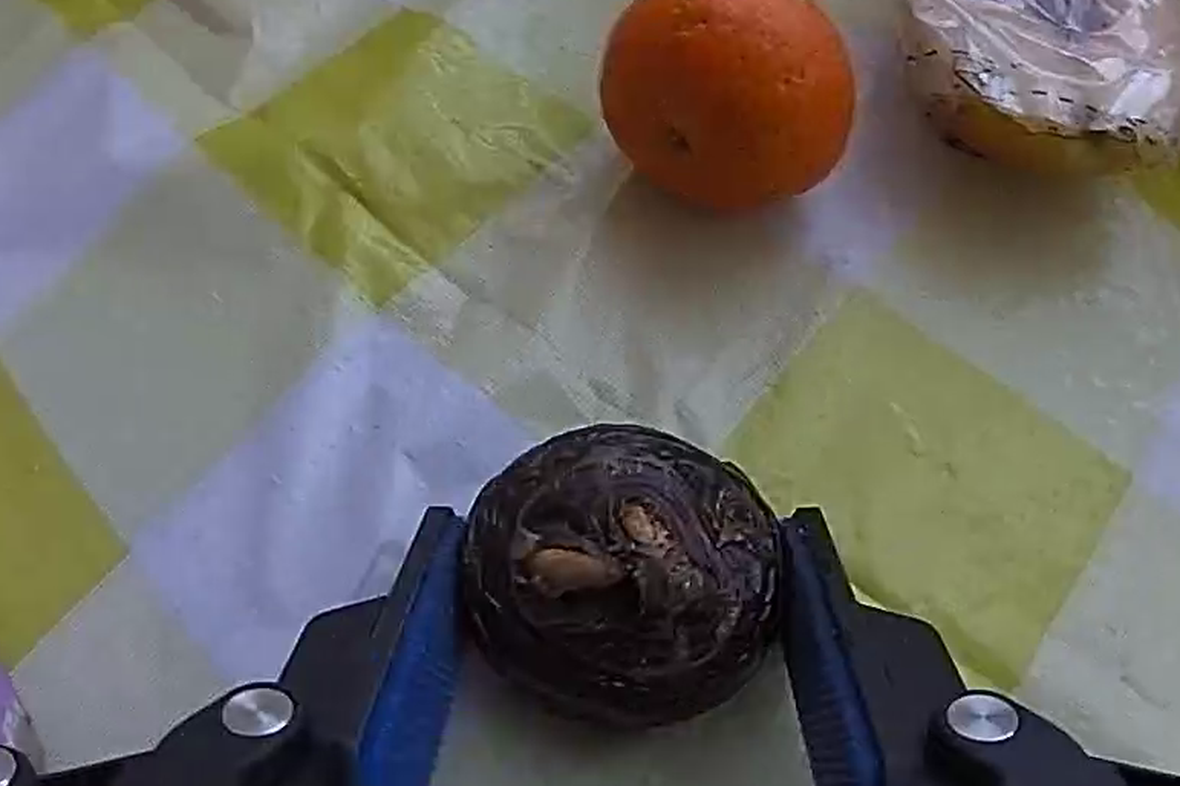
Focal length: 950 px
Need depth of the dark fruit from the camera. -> That's 10.5 cm.
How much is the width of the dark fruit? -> Probably around 3.8 cm.
